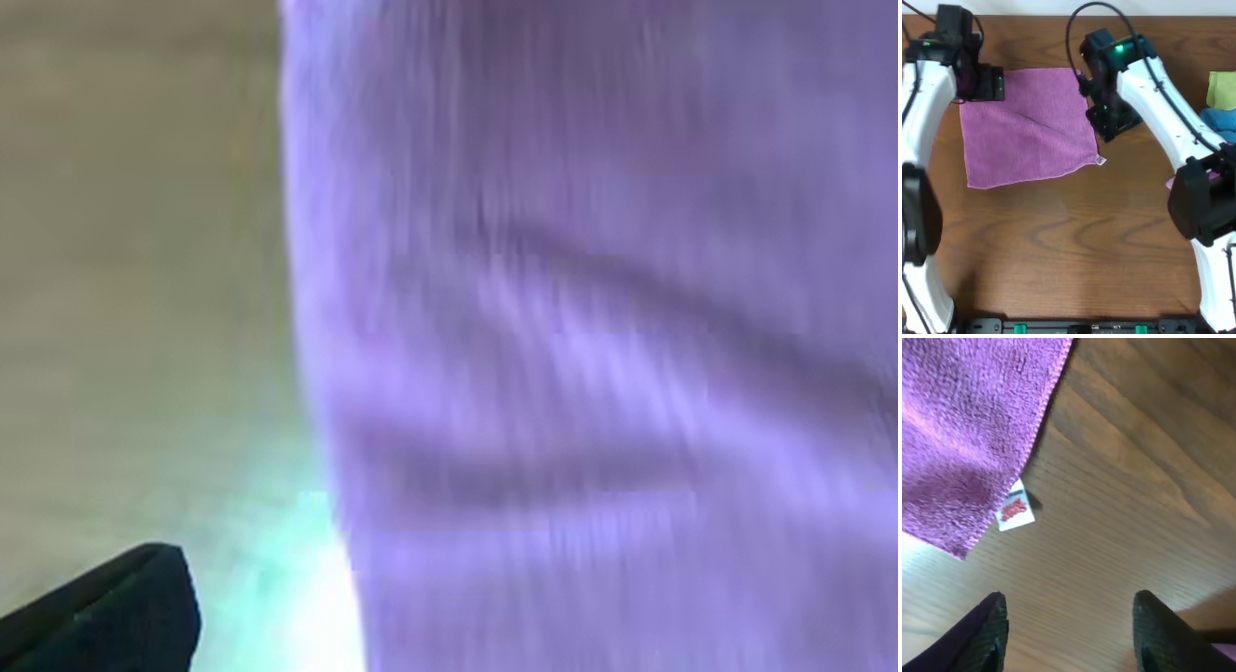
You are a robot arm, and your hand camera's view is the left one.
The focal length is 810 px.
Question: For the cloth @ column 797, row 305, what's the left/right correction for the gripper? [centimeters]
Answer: I'd say 6.7 centimeters to the right.

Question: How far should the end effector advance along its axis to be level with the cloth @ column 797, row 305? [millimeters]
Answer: Around 128 millimeters forward.

